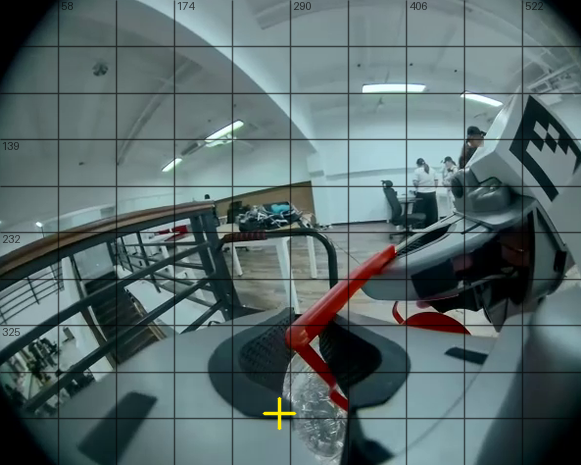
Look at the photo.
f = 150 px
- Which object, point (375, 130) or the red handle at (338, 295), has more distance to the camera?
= point (375, 130)
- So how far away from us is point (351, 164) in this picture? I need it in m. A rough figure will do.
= 3.6
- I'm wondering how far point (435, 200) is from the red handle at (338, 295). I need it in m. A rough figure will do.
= 3.4
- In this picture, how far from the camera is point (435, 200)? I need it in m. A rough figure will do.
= 2.1
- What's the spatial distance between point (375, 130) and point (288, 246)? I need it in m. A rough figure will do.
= 3.7
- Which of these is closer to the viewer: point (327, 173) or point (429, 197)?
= point (429, 197)
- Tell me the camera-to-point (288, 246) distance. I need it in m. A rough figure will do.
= 3.0
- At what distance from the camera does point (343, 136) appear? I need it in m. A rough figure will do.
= 3.4
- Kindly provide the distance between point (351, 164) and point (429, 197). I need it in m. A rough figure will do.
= 2.1
